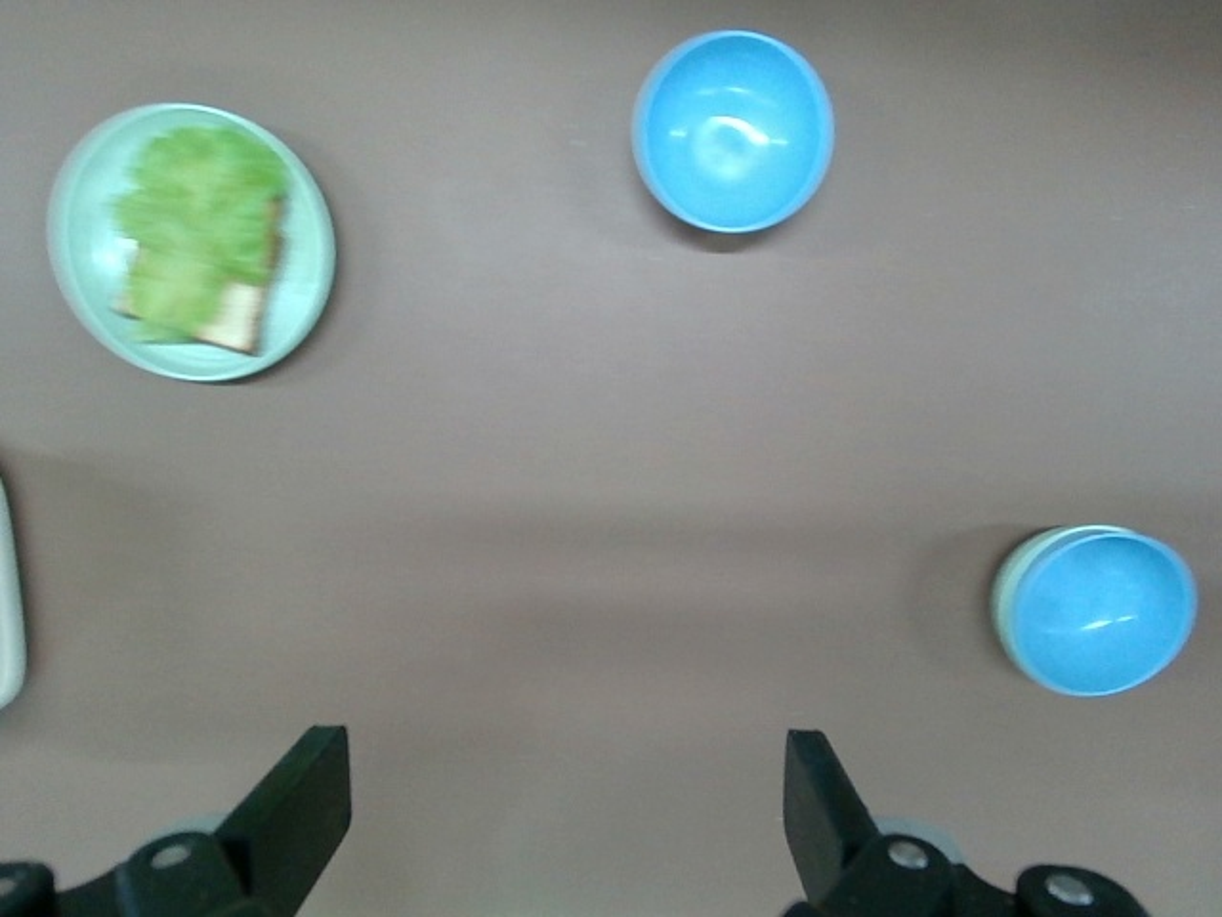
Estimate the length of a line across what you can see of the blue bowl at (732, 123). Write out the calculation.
Physical size: about 14.0 cm
Edges: (632, 131), (833, 131)
Apparent size = 833 - 632 = 201 px
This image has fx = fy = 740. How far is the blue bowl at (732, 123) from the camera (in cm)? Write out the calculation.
Distance from the camera = focal length * physical size / apparent size = 740 * 14.0 / 201 = 51.5 cm
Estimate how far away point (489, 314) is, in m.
0.575
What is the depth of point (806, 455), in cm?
59.5
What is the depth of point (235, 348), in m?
0.560
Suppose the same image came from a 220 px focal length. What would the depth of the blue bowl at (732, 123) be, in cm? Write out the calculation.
Distance from the camera = focal length * physical size / apparent size = 220 * 14.0 / 201 = 15.3 cm
